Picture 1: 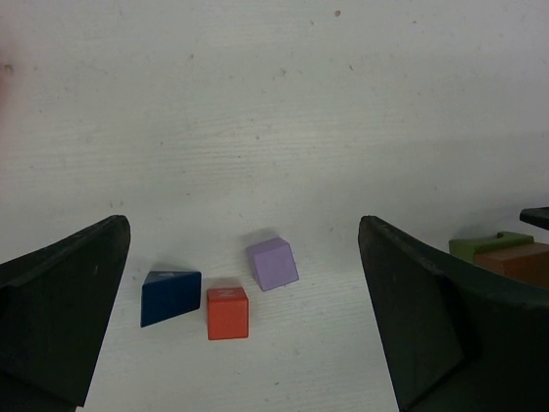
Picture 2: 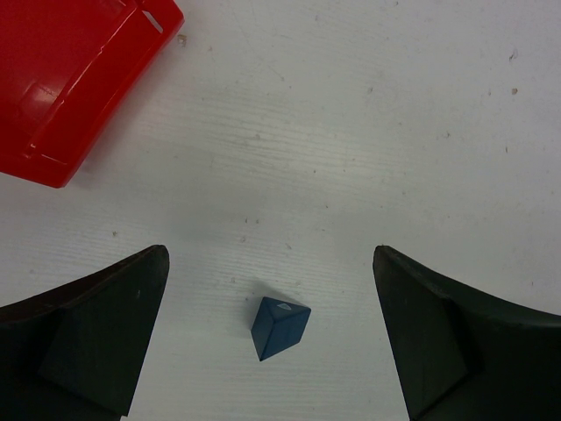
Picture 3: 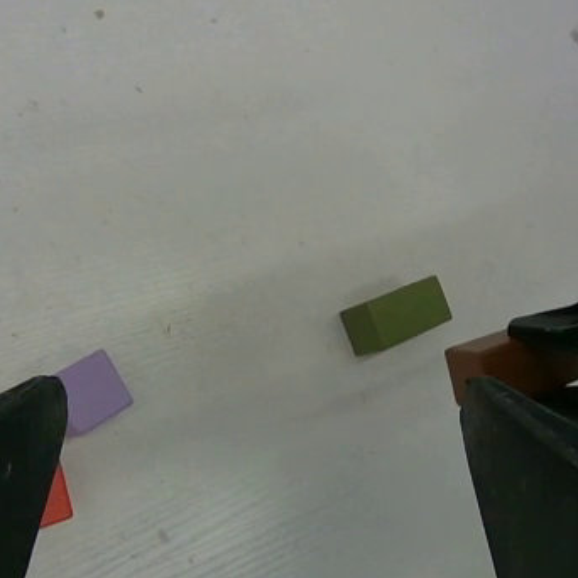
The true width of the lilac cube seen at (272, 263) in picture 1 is 3.4 centimetres.
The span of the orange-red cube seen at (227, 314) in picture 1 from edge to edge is 3.1 centimetres.
